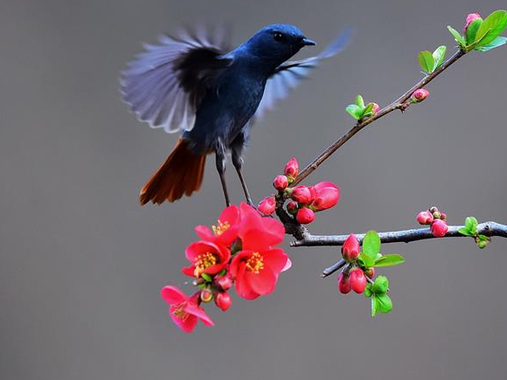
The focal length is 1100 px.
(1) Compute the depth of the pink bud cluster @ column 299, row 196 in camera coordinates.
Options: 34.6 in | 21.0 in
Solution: 21.0 in
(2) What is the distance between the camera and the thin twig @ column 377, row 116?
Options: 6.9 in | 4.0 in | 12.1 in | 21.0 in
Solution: 21.0 in
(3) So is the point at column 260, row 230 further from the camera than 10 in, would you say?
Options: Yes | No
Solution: Yes
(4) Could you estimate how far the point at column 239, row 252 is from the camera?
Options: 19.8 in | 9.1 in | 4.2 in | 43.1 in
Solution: 19.8 in
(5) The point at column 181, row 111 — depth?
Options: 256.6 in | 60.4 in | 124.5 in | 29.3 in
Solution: 29.3 in
